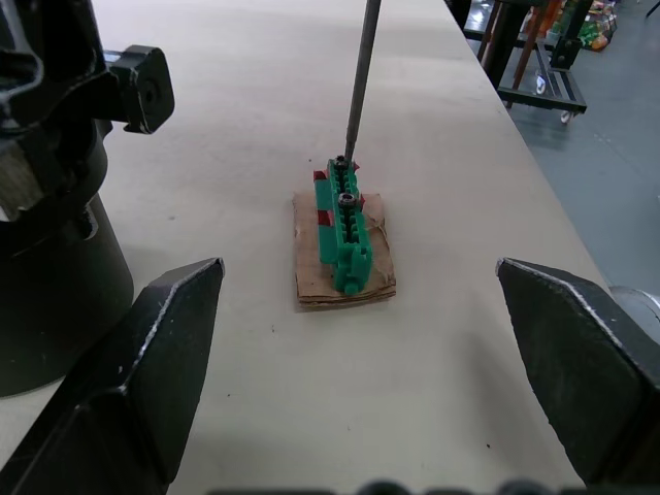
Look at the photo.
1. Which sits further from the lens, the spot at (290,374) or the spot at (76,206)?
The spot at (290,374)
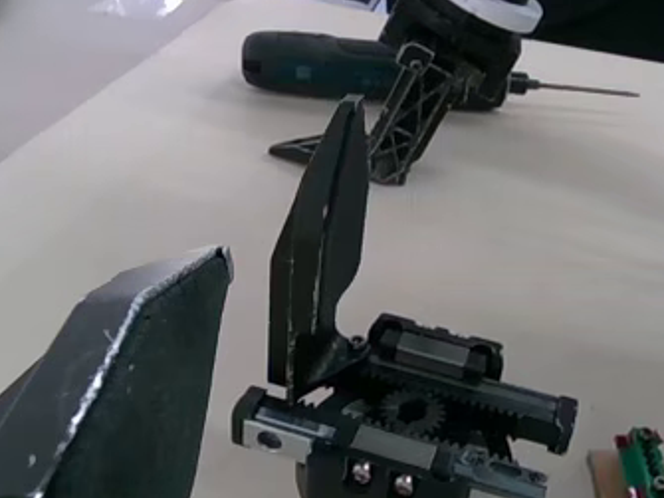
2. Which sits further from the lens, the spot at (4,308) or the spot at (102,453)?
The spot at (4,308)
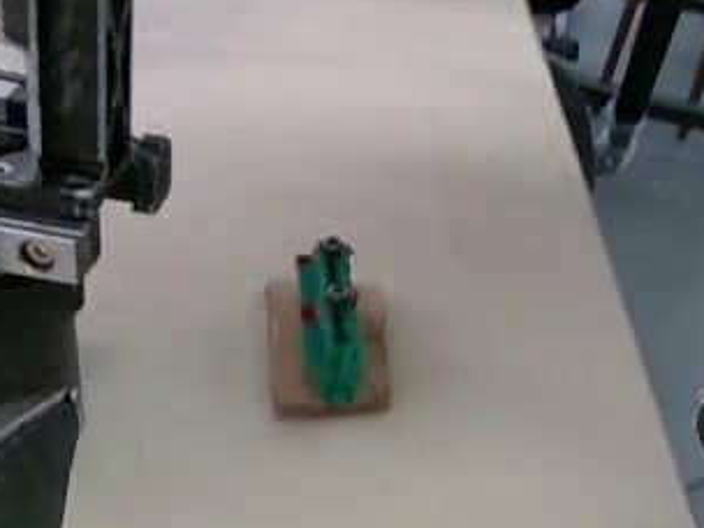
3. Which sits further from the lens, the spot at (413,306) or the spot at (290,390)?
The spot at (413,306)
